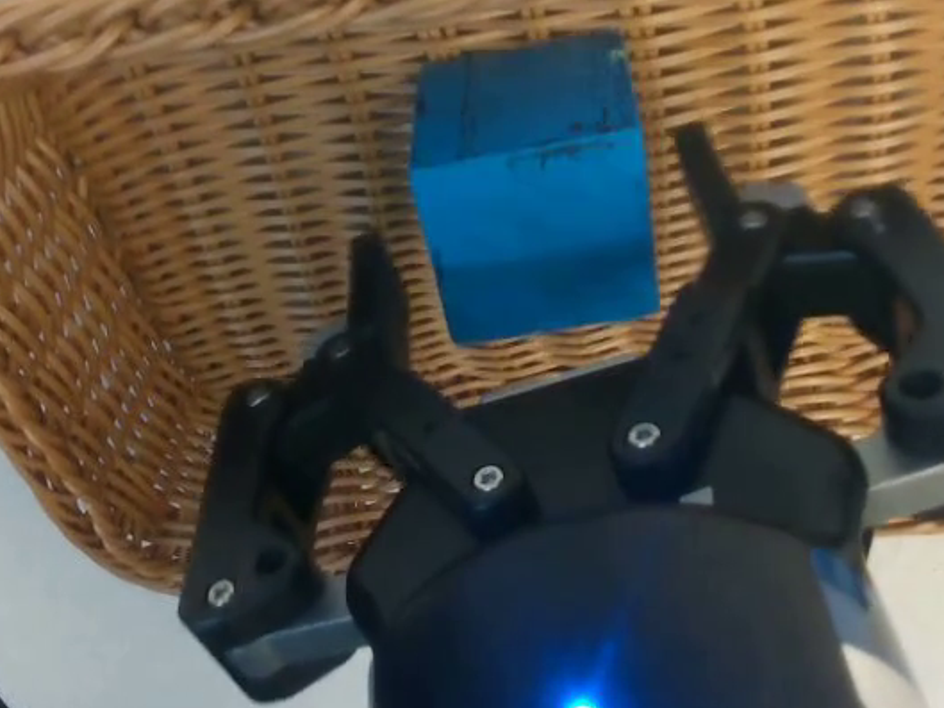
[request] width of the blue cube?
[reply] 4.8 centimeters
